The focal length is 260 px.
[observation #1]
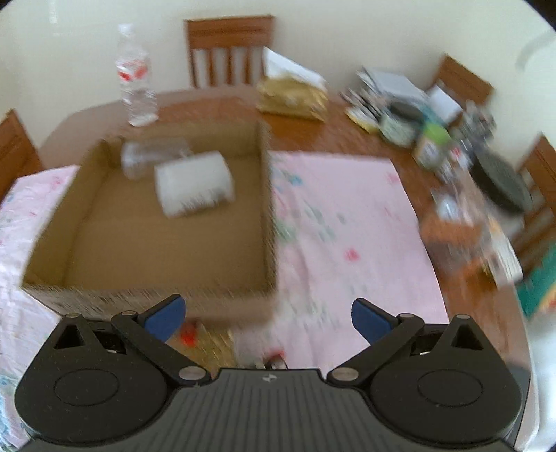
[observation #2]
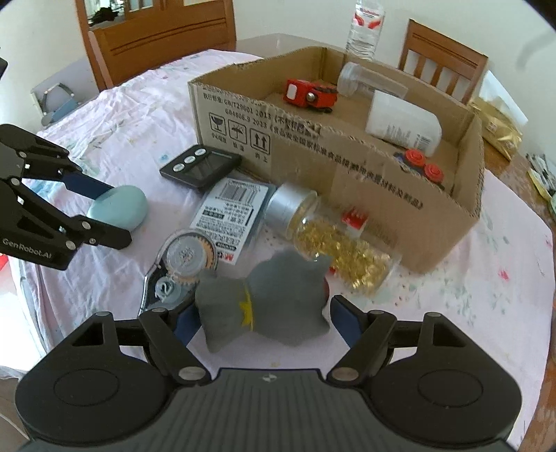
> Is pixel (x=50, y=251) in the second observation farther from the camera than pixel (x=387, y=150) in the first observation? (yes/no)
No.
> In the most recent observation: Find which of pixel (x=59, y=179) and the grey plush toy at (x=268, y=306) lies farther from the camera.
Pixel (x=59, y=179).
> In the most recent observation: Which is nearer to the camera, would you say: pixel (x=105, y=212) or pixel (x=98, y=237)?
Pixel (x=98, y=237).
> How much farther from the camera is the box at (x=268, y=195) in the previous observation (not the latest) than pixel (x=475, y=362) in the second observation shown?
19.4 cm.
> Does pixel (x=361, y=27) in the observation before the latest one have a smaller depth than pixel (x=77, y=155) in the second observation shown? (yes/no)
No.
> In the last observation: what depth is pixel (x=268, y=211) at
Roughly 17.4 cm.
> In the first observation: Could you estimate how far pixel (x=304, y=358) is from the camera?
Roughly 22.1 cm.
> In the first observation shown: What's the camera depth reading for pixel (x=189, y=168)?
Roughly 28.3 cm.
